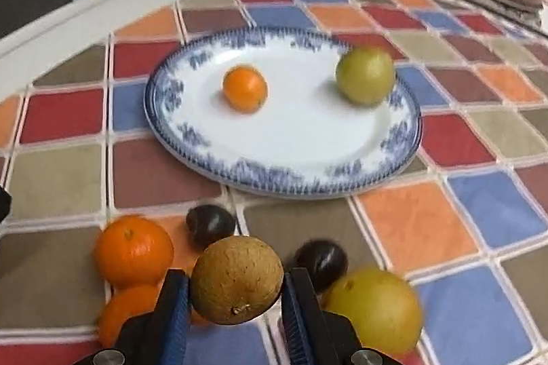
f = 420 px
To tow the yellow-green fruit seen at (382, 306) closer to the centre of the photo, which side of it should the rope be tied to, right or left?
[1] right [2] left
[2]
To help a person at the camera spot the yellow-green fruit seen at (382, 306), should I tell them it's right or left of the dark round fruit seen at (209, 224)?
[1] left [2] right
[2]
If the photo were a map with north at the top, would the orange seen at (243, 86) be north of the dark round fruit seen at (209, 224)?
[1] no [2] yes
[2]
